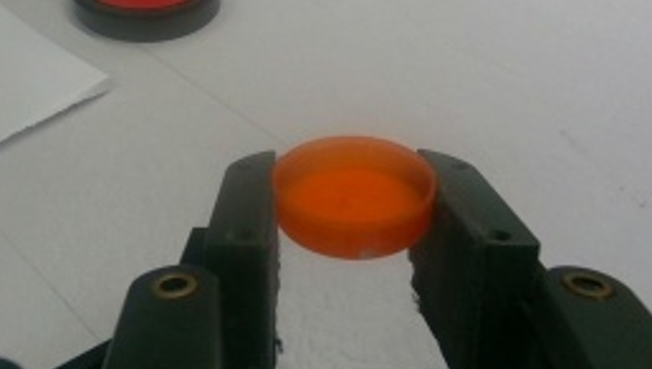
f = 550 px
> What distance separates pixel <453, 274> from the camera?
A. 83 cm
B. 38 cm
C. 8 cm
D. 18 cm
C
> What distance is pixel <39, 109> from the camera at?
A. 80 cm
B. 40 cm
C. 20 cm
D. 160 cm
C
> Looking at this photo, what's the depth of pixel <294, 87>?
A. 44 cm
B. 23 cm
B
> 10 cm: is pixel <582, 120> farther than that from the camera?
A. Yes
B. No
A
> what depth is pixel <29, 49> at
A. 22 cm
B. 44 cm
A
> Does the camera see pixel <31, 77> from a shorter distance than pixel <627, 92>?
A. No
B. Yes
B
